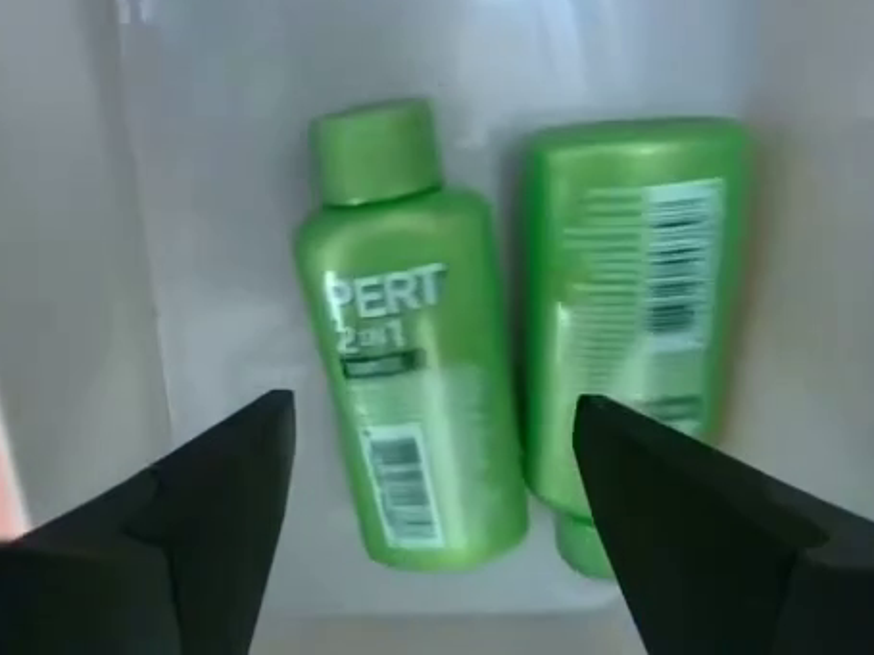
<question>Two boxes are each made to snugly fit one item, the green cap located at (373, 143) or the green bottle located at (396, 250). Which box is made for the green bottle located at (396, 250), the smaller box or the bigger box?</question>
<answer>The bigger box</answer>
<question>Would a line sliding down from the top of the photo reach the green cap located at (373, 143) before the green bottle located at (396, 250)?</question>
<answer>Yes</answer>
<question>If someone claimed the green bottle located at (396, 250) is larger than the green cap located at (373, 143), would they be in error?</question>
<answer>No</answer>
